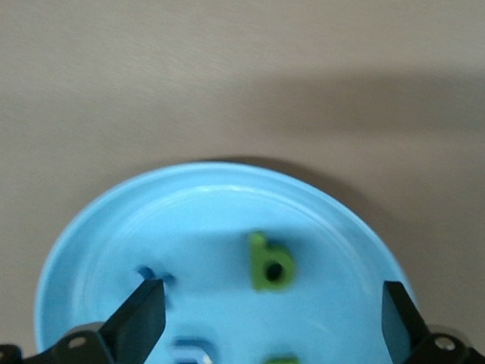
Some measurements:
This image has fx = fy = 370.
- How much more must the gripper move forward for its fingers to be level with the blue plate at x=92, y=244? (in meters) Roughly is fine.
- 0.03 m
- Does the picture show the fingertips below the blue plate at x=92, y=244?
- Yes
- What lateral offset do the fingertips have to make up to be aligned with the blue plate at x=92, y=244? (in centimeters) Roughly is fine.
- Left 10 cm
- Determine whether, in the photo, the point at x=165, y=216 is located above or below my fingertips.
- Above
